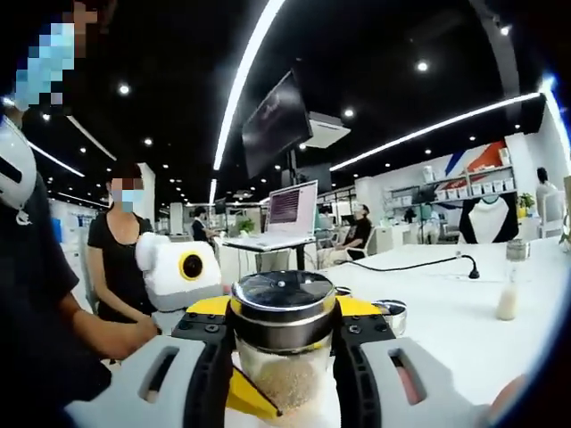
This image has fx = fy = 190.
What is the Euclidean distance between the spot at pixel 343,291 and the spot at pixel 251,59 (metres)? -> 2.01 meters
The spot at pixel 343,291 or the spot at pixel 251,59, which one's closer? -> the spot at pixel 343,291
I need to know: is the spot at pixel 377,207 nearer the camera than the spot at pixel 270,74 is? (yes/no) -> no
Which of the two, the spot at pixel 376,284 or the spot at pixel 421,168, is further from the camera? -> the spot at pixel 421,168
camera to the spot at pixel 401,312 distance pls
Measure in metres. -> 0.13 meters
